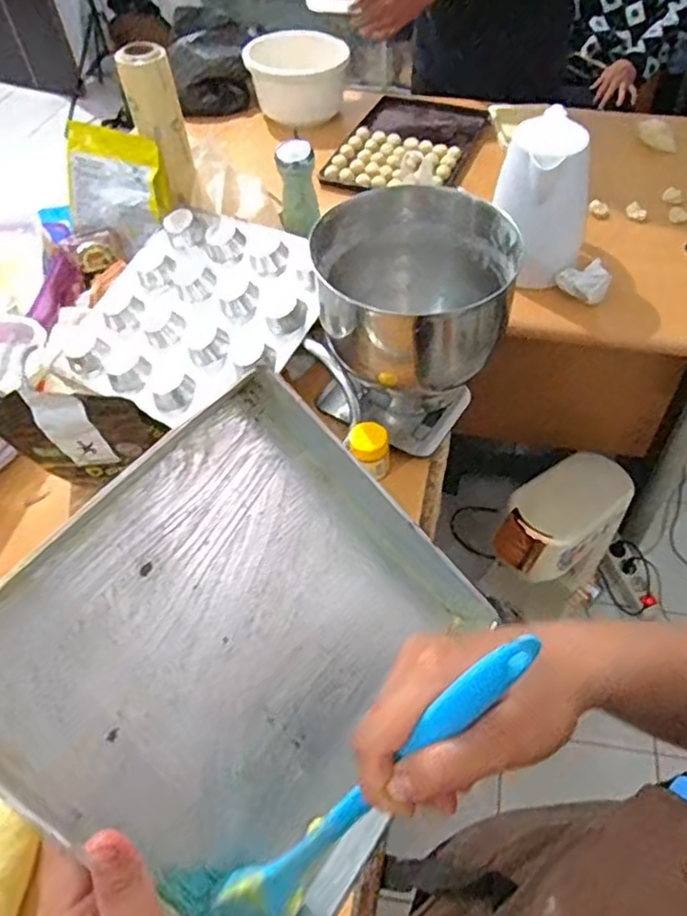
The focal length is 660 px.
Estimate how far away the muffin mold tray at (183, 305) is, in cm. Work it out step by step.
Endpoints: (110, 397), (285, 232)
Actual span ≈ 31.4 cm
Span in pixels = √((285 - 110)² + (397 - 232)²) = 241 px
Depth = focal length · actual span / span in pixels = 660 · 31.4 / 241 = 86.0 cm
